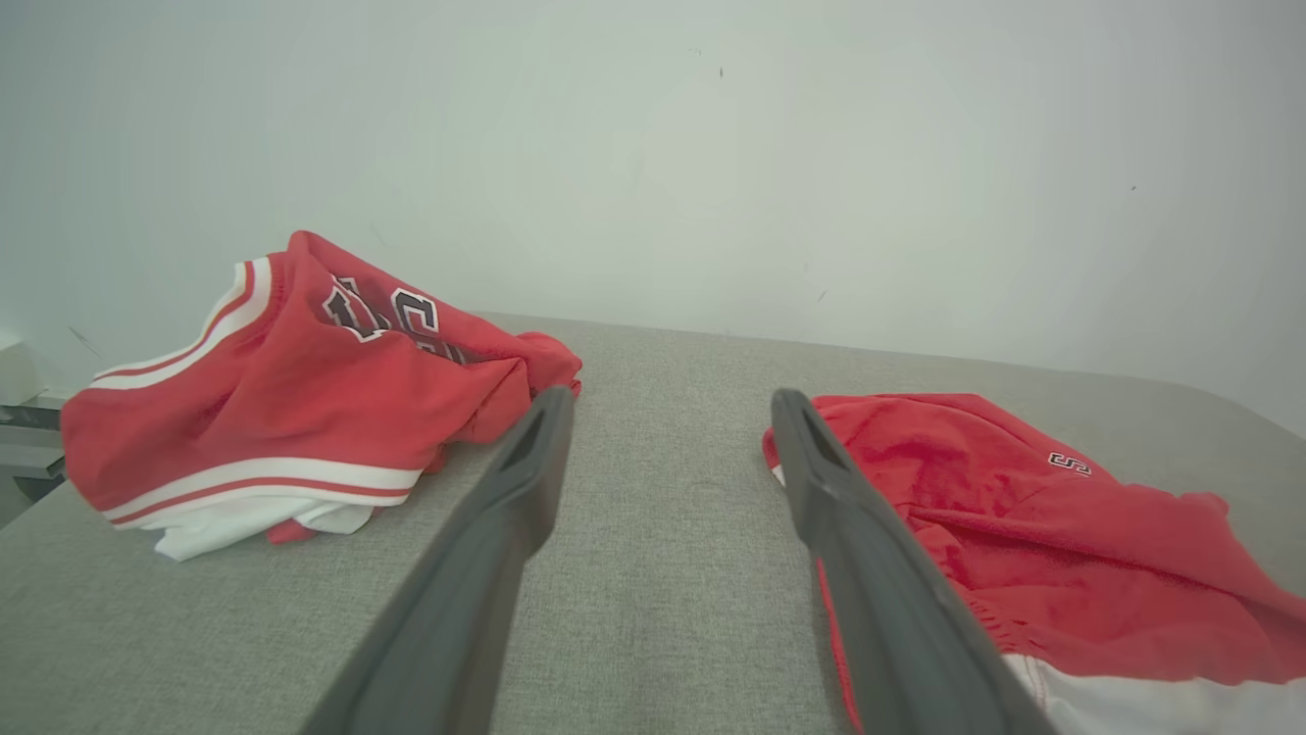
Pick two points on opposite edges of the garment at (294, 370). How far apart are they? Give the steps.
Real size: about 13.3 cm
Edges: (236, 274), (378, 506)
Size in the image = sqrt((378 - 236)^2 + (506 - 274)^2) = 272 px
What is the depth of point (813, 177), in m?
0.609
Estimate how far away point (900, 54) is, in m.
0.550
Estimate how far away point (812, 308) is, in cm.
68.8
